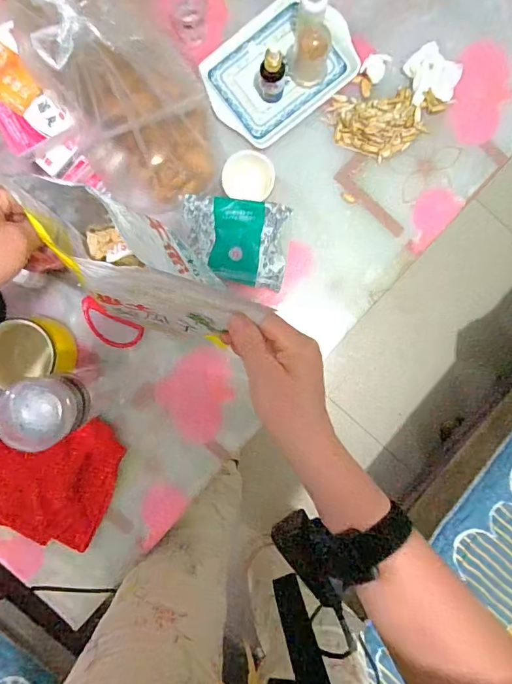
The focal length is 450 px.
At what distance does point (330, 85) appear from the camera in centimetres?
60.4

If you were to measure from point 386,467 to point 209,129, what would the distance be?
0.86m

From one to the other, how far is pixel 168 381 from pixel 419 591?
418 mm

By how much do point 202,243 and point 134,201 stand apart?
12.3 cm

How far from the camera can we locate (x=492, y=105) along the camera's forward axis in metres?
0.61

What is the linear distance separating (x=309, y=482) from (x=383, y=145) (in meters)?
0.49

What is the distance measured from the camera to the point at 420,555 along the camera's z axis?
1.013 ft

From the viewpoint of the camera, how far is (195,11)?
1.929 ft

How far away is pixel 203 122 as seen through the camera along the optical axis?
1.805 ft

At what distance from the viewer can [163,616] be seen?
0.53 metres

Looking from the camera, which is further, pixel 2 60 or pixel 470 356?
pixel 470 356

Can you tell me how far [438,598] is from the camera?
295 mm

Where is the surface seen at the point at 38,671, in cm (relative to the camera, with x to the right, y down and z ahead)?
(-36.1, 54.6, 73.9)

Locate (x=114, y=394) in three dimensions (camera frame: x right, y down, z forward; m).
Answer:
(-0.197, 0.073, 0.620)

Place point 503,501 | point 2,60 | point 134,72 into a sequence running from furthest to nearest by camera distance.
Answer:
point 503,501
point 2,60
point 134,72

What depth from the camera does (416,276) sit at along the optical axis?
105.4 centimetres

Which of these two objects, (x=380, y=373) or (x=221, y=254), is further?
(x=380, y=373)

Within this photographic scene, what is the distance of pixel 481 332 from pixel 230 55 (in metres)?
0.84

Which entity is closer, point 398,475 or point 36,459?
point 36,459

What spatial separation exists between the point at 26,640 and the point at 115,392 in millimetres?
483

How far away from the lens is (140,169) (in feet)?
1.86

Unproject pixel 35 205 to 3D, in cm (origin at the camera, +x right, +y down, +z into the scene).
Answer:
(-16.2, -10.0, 32.7)

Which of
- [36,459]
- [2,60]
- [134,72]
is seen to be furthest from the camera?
[36,459]
